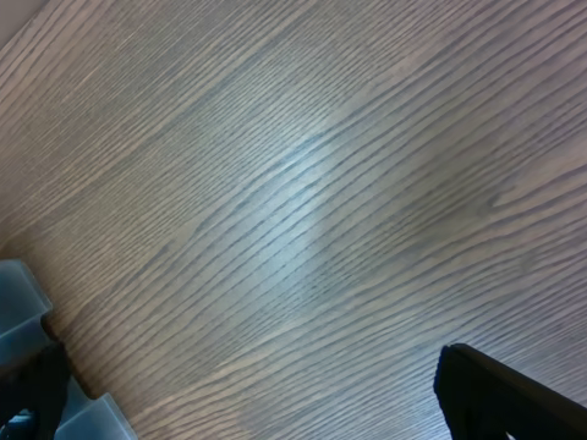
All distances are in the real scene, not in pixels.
The point at <339, 43> and the point at <307, 133> are 3.0 in apart.
The z-distance from the camera to the point at <154, 27> is 13.4 in.
As far as I can tell, the point at <339, 43> is 12.8 in from the camera.
From the lens, the point at <307, 133> is about 13.2 in away.
In this image, the depth of the point at <575, 21> is roughly 11.9 in.
